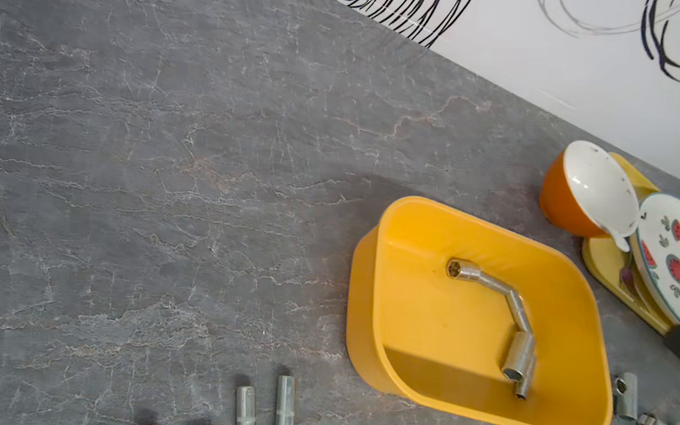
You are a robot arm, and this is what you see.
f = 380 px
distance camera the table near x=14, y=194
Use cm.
Roughly 24.5cm.

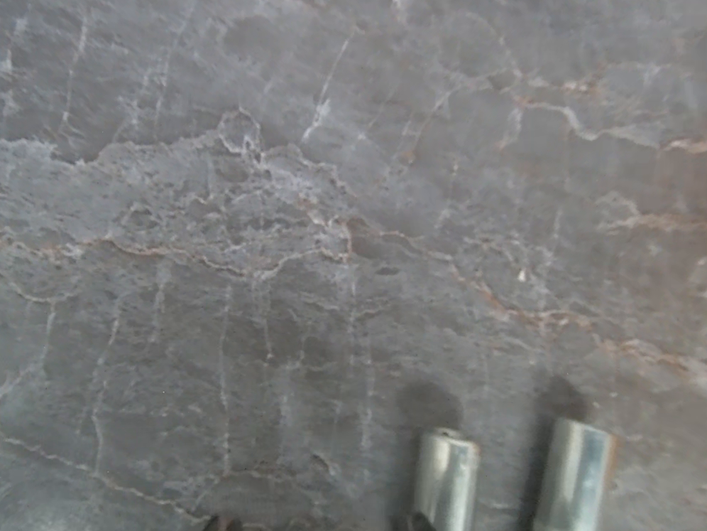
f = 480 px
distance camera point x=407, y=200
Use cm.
Roughly 13.0cm.

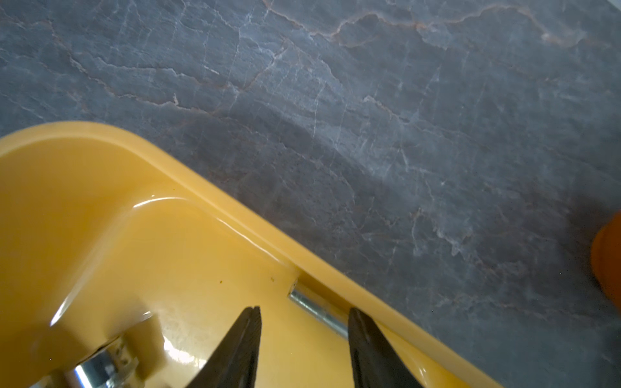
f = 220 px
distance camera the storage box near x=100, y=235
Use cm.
Roughly 12.6cm.

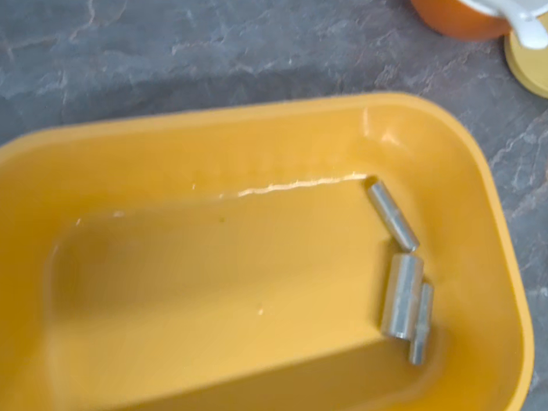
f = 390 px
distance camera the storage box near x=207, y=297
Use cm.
Roughly 22.1cm.

